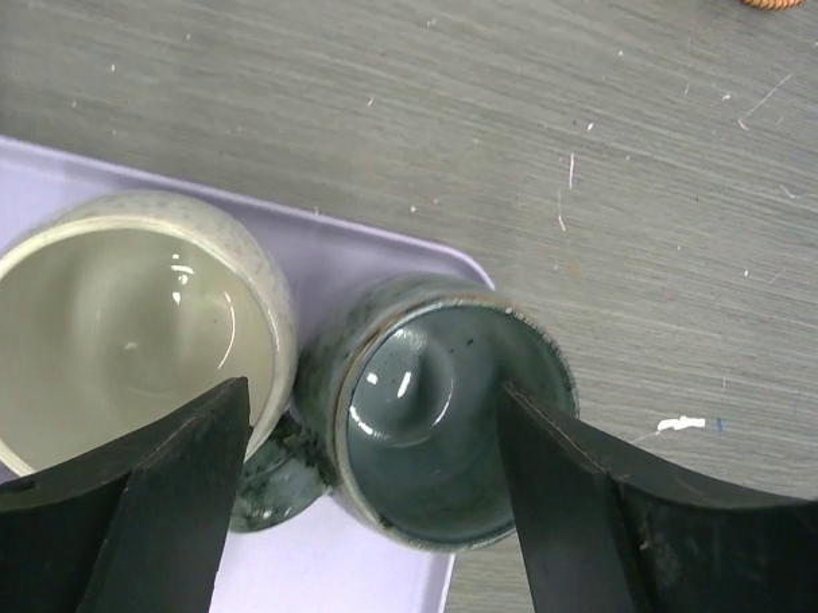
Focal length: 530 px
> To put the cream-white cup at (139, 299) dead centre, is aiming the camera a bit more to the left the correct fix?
yes
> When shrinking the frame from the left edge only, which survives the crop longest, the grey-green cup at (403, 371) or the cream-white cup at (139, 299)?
the grey-green cup
